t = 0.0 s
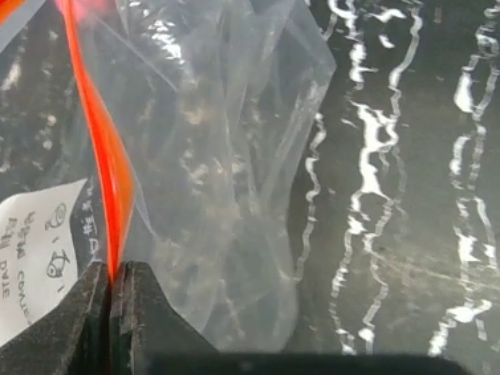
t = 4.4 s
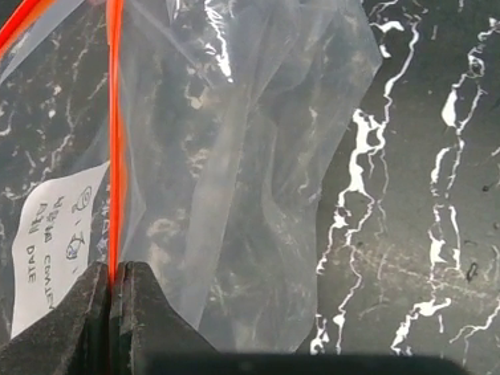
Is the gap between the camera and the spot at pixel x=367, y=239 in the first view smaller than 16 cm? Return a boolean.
false

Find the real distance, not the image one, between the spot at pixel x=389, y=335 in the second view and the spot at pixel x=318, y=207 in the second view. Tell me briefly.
About 9.9 cm.

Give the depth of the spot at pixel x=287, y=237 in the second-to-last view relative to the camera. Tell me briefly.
About 40.1 cm from the camera.

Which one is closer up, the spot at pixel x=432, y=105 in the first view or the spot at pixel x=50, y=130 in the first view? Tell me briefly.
The spot at pixel x=432, y=105 in the first view is closer to the camera.

